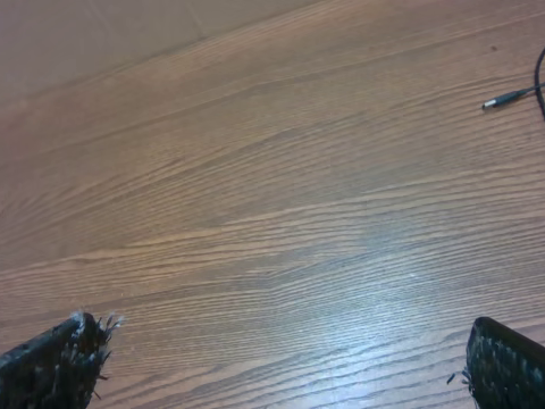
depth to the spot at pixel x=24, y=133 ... 68.8 centimetres
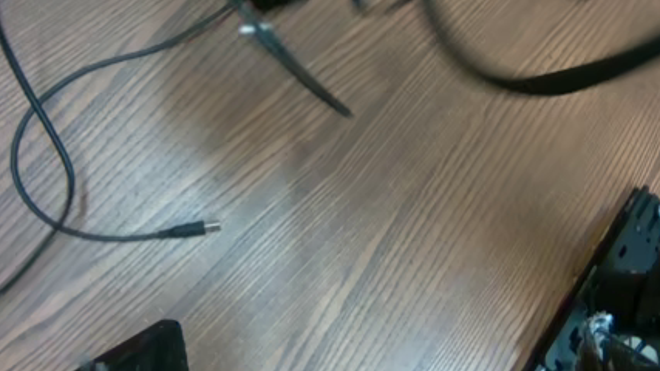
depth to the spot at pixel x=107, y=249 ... 42.8 centimetres
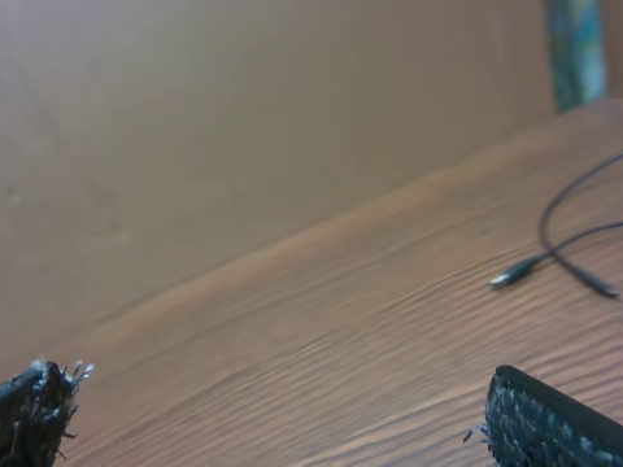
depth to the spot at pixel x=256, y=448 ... 32.0 centimetres
